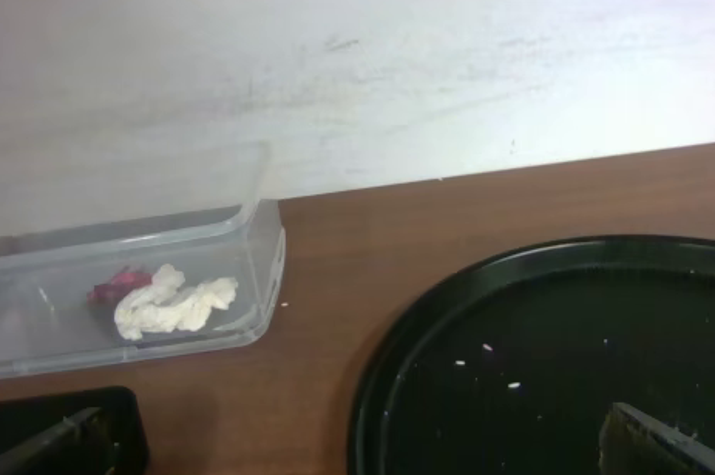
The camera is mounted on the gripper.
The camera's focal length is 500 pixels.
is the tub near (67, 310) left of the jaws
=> yes
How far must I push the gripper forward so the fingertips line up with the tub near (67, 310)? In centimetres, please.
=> About 26.1 centimetres, forward only.
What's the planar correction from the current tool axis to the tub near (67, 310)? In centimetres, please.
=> It's 23.0 centimetres left and 13.9 centimetres down.
